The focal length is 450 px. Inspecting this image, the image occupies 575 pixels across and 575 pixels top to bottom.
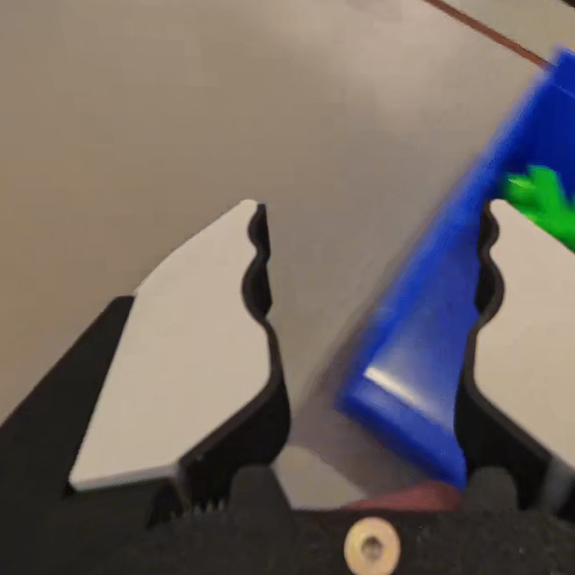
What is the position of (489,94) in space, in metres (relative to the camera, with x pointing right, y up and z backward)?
(0.204, 0.195, -0.404)

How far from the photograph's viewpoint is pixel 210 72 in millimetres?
367

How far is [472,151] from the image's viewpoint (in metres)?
0.37

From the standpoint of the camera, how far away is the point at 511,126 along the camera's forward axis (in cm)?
23.8

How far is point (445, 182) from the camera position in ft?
1.14

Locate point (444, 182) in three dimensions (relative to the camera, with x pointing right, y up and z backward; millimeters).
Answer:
(131, 88, -347)

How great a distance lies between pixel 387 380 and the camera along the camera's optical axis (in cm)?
27.2

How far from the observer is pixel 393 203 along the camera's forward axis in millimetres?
332

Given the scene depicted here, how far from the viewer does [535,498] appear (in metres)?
0.07

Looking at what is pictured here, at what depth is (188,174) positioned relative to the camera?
0.32 metres

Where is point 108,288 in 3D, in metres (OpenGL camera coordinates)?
(-0.096, 0.003, -0.284)

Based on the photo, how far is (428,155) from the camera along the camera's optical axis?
0.36 meters
